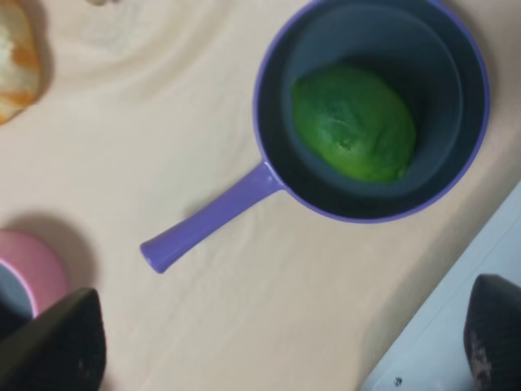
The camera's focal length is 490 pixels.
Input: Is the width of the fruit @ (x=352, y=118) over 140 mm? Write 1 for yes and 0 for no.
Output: 0
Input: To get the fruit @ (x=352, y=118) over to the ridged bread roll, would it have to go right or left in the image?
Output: left
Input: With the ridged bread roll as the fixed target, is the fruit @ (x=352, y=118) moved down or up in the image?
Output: up
